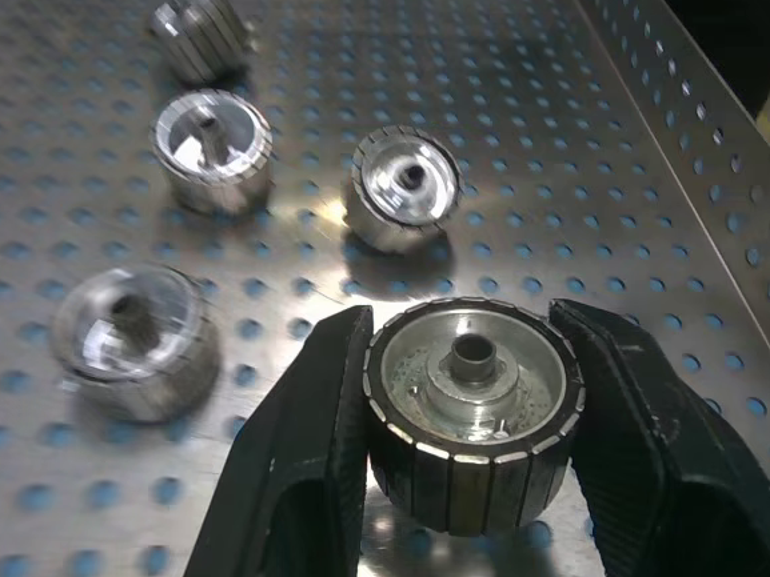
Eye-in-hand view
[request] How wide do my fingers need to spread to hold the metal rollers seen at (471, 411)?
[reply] It measures about 3 cm.
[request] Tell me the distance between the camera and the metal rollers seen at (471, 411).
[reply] Maybe 8 cm.
